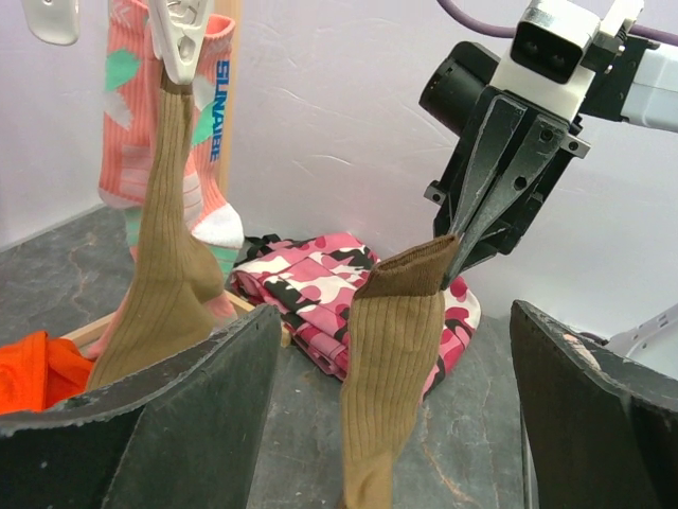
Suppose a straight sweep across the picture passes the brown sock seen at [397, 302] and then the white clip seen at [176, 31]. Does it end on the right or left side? left
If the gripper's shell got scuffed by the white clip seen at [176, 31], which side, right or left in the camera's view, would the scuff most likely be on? left
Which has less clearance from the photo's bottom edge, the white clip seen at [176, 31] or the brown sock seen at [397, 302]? the brown sock
